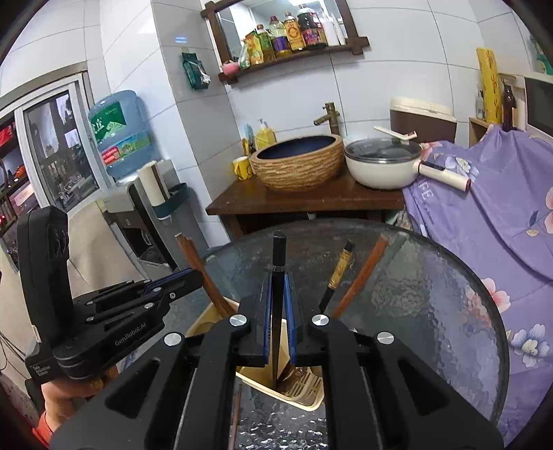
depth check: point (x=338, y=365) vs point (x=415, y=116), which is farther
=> Point (x=415, y=116).
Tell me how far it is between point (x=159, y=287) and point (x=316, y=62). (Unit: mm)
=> Roughly 1080 millimeters.
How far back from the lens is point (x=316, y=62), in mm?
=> Roughly 789 millimeters.
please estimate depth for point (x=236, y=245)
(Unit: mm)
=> Roughly 609 millimeters.
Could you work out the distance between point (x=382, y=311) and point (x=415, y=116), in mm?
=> Roughly 695 millimeters.
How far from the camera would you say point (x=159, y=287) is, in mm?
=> Roughly 143 millimeters.
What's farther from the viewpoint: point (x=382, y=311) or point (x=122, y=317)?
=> Point (x=382, y=311).
